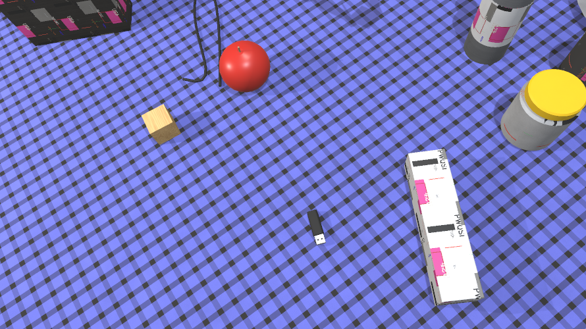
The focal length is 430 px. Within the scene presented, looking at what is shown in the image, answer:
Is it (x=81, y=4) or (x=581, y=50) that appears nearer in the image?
(x=581, y=50)

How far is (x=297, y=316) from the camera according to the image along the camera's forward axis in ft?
1.732

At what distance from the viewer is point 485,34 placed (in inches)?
23.37

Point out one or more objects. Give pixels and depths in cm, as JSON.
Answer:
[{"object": "USB stick", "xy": [316, 227], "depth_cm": 56.1}, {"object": "box", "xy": [442, 229], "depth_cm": 51.2}, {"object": "jar", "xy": [544, 109], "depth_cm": 50.2}, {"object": "cube", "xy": [160, 124], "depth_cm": 61.6}]

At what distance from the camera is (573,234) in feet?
1.753

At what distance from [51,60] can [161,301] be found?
1.519 feet

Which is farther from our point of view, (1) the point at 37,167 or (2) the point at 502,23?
(1) the point at 37,167

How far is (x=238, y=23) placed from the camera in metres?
0.723

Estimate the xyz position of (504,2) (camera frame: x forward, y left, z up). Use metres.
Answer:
(0.535, -0.263, 0.202)

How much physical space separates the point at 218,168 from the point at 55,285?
265 millimetres

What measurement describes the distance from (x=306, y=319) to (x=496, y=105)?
15.63 inches

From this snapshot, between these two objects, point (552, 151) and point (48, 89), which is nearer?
point (552, 151)

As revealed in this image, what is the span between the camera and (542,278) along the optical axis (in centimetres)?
51.8

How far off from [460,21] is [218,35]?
0.388m

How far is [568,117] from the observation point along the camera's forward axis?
0.502 metres

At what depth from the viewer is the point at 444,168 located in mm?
541

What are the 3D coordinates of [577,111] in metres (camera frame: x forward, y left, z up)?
(0.497, -0.329, 0.061)

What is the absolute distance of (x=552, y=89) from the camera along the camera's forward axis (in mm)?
510
